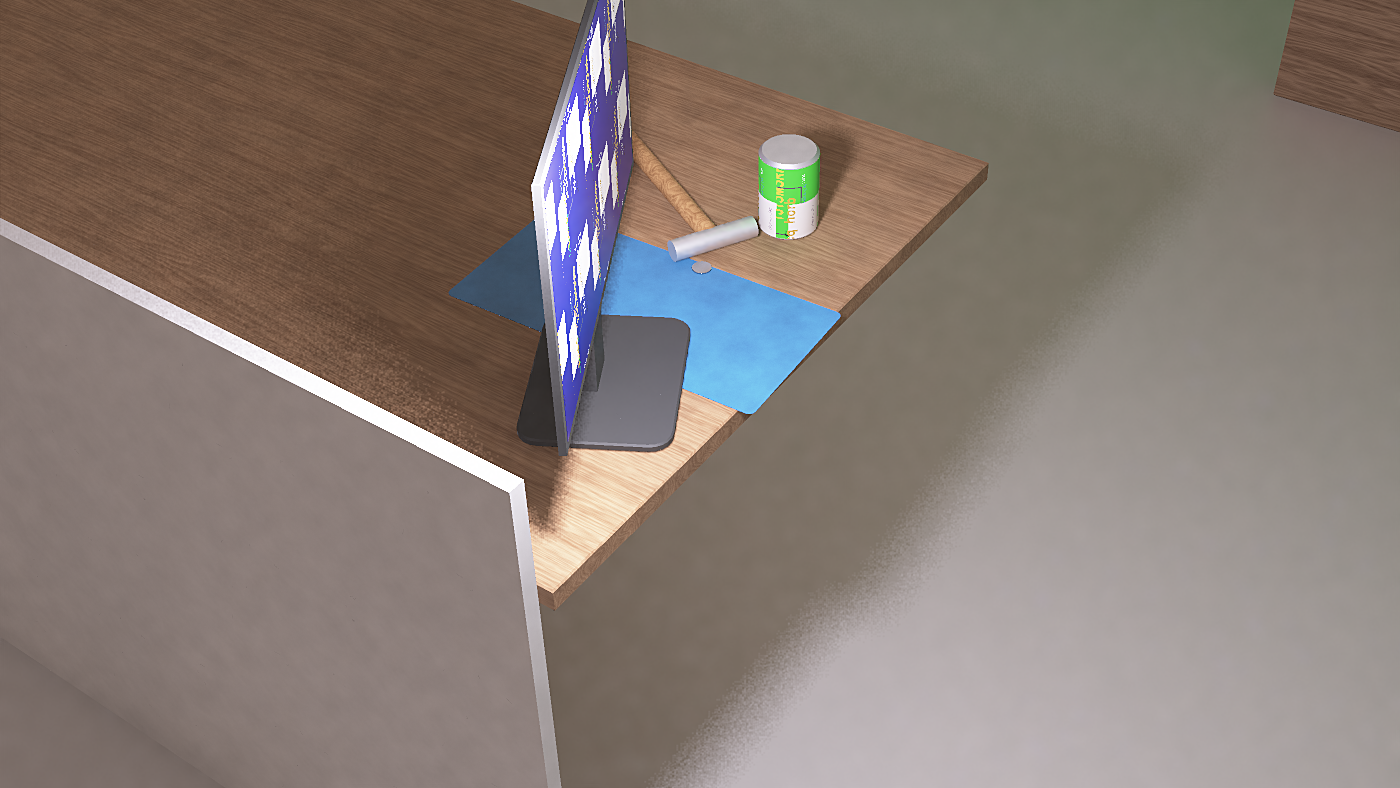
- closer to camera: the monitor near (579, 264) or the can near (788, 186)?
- the monitor
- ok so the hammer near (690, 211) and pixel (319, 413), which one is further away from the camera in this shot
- the hammer near (690, 211)
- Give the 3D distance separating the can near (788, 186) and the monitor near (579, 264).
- 1.5 feet
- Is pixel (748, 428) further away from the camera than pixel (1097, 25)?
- no
